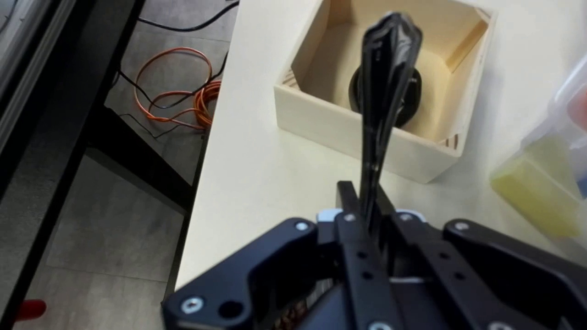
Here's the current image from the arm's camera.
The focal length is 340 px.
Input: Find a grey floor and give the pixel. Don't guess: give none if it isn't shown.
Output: (105,238)
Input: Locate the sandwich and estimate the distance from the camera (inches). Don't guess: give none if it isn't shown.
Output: none
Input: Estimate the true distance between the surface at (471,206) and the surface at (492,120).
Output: 3 inches
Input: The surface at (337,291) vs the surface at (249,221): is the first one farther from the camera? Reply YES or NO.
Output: NO
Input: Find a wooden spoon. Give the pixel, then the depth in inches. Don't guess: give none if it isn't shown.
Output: none
